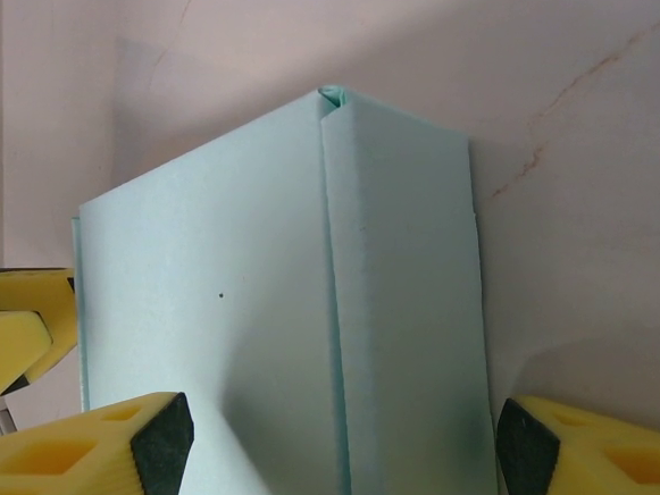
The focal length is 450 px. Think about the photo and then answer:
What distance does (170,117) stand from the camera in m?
0.204

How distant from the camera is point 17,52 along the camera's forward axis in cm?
42.1

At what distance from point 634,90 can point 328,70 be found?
8.0 centimetres

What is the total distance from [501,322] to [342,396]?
0.044 meters

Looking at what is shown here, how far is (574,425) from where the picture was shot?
0.075m

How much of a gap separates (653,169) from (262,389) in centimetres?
8.1

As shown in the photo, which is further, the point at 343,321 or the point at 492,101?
the point at 492,101

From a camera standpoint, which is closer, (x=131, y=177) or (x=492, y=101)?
(x=492, y=101)

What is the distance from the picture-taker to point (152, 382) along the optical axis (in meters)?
0.125

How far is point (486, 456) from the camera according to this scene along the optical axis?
0.090 metres

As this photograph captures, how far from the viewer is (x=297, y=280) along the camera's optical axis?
79 mm

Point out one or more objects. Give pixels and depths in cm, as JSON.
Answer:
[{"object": "box", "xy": [239, 312], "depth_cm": 9.2}]

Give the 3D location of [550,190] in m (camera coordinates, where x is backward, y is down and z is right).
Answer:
(-0.088, -0.011, 0.044)

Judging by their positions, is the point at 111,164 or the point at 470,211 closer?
the point at 470,211

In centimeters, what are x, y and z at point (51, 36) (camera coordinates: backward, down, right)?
(-33.9, -15.8, -20.9)

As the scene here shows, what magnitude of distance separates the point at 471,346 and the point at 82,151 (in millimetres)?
294

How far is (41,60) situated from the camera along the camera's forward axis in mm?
360

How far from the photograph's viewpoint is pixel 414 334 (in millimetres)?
76
